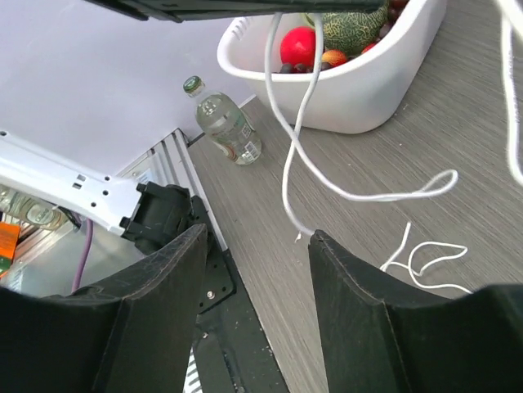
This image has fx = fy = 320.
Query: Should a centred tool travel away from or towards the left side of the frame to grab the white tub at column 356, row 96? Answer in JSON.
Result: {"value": "away from"}
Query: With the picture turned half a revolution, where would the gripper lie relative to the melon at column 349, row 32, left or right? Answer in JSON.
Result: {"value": "right"}
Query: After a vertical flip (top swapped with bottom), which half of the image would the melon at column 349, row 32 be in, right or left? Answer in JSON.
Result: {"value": "right"}
